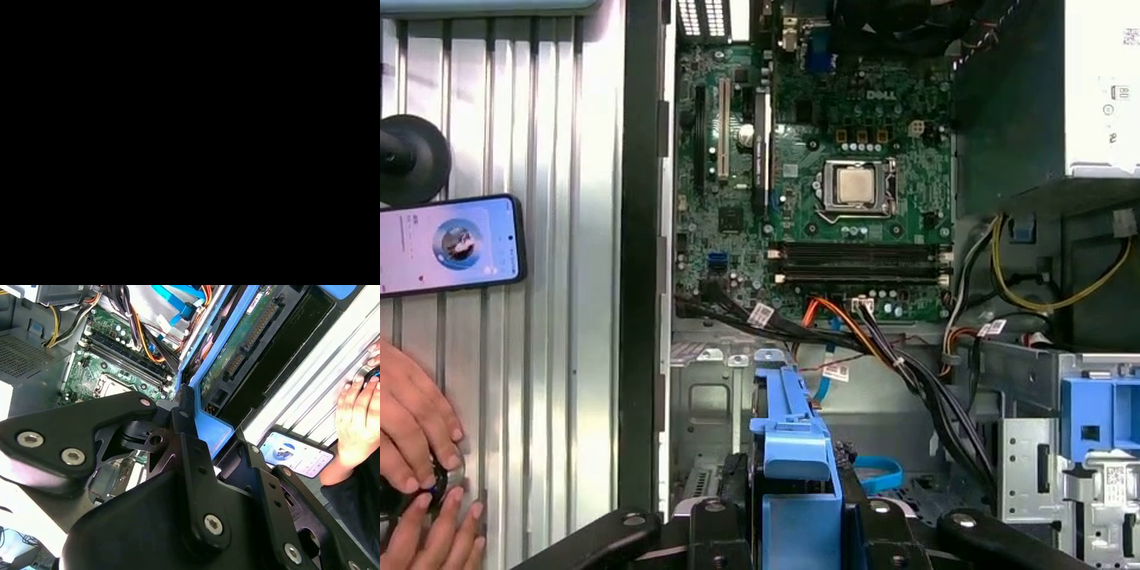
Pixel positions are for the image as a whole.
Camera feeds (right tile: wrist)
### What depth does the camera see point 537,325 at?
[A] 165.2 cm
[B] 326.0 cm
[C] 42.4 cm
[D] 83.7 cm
[C] 42.4 cm

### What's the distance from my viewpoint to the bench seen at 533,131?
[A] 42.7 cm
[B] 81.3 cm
[A] 42.7 cm

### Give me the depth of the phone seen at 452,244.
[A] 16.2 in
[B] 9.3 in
[A] 16.2 in

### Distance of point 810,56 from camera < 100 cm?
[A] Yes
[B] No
[A] Yes

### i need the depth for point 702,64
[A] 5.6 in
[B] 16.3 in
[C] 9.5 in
[B] 16.3 in

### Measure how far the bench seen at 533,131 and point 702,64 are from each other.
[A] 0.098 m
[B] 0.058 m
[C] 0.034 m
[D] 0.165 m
[D] 0.165 m

